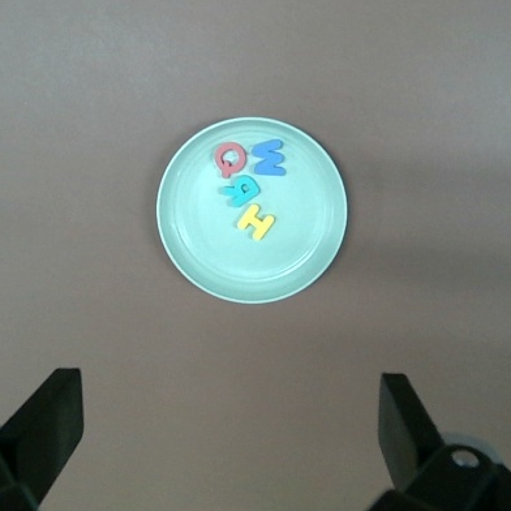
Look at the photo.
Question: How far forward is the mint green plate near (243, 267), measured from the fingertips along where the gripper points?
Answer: Only counting the approach direction, the mint green plate is forward of the fingertip plane by 0.398 meters.

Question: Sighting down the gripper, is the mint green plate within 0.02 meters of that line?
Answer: No.

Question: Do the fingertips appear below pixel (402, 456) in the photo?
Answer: No.

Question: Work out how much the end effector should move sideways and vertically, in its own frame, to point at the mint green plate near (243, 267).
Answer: The in-plane displacement from the gripper axis to the mint green plate near (243, 267) amounts to 0.013 meters left and 0.040 meters down.

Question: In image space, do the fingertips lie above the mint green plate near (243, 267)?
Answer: No.

